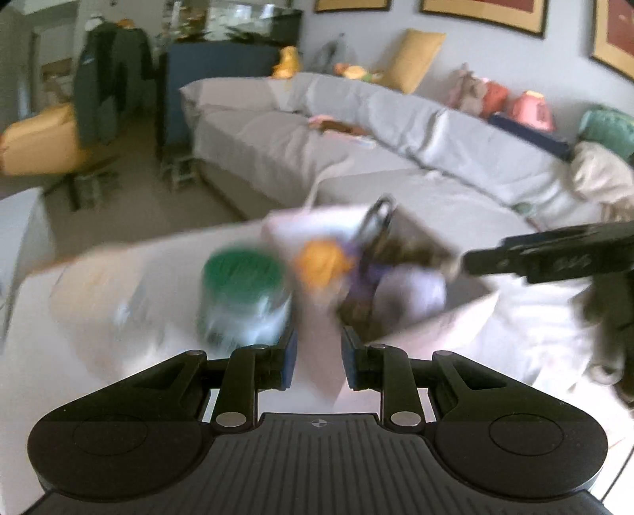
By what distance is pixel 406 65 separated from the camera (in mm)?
1165

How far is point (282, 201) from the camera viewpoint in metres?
1.003

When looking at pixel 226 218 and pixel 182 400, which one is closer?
pixel 182 400

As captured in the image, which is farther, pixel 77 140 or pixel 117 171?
pixel 117 171

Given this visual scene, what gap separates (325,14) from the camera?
1544mm

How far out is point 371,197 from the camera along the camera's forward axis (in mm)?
789

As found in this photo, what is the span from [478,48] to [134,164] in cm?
229.1

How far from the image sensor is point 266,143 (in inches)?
42.91

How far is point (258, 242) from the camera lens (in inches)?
15.06

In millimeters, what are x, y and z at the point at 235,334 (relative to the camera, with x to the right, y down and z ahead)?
(-62, 54, 211)

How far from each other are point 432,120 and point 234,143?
0.868 metres

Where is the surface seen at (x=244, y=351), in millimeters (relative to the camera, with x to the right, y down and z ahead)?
(-25, 31, 95)

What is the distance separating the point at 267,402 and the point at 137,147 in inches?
99.75

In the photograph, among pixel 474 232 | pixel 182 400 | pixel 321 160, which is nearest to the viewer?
pixel 182 400

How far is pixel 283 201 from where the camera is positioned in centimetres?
100.6

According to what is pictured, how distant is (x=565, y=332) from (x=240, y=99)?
73.23 inches

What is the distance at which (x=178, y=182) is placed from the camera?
160.0 cm

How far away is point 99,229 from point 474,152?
174.3 cm

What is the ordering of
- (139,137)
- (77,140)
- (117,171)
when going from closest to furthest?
1. (77,140)
2. (117,171)
3. (139,137)

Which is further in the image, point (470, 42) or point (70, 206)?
point (70, 206)

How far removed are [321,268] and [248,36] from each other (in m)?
2.229

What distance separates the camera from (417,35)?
3.648 feet

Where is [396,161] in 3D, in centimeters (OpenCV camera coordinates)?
(32.0, -40.5, 113.3)
